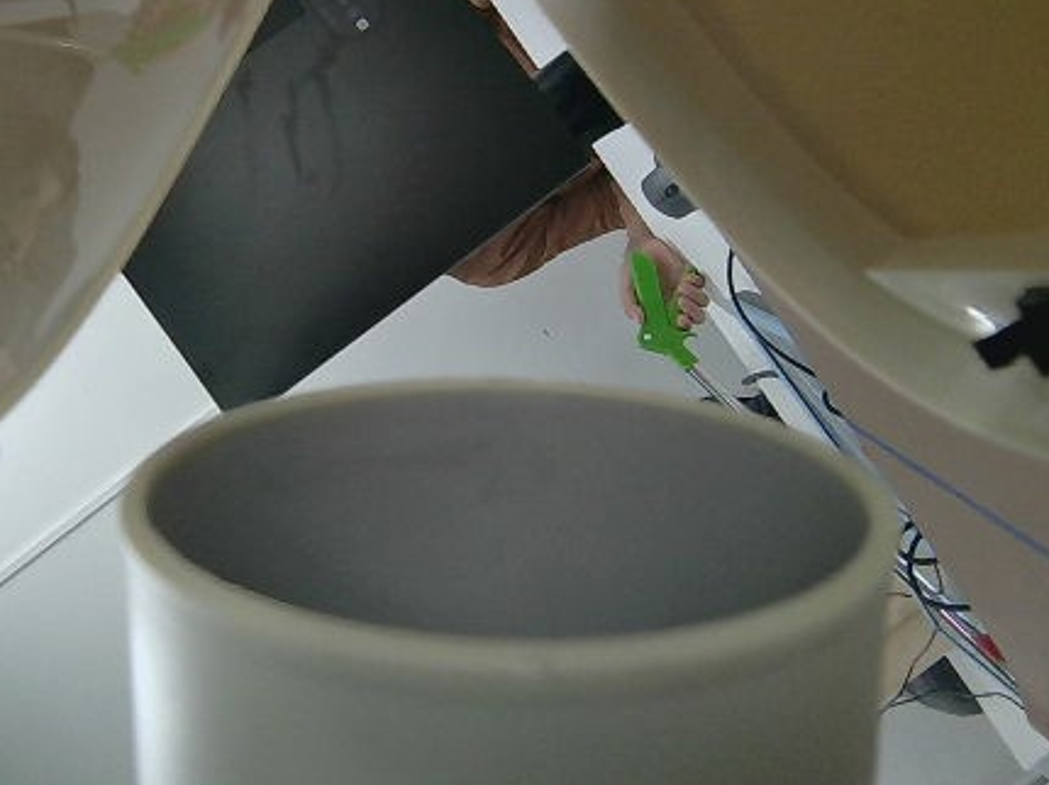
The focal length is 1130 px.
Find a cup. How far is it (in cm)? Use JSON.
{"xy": [447, 618], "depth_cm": 15.5}
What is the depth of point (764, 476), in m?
0.146
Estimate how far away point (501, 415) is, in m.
0.157
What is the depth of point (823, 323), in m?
0.163
